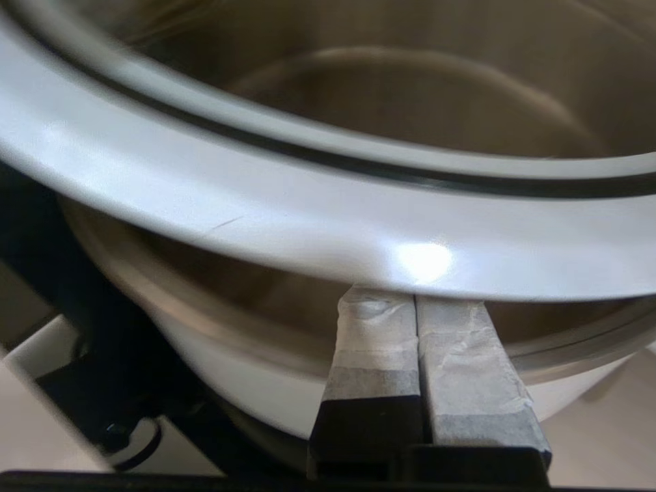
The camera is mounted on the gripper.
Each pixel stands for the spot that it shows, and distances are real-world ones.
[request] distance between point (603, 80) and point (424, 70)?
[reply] 11.8 cm
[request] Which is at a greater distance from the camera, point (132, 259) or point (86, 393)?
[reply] point (86, 393)
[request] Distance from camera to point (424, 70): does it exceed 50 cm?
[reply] no
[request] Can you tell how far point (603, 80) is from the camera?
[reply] 23.2 cm
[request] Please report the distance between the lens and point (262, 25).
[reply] 28.4 cm
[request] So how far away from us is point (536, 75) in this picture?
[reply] 26.9 cm
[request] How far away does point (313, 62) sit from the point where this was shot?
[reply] 30.4 cm
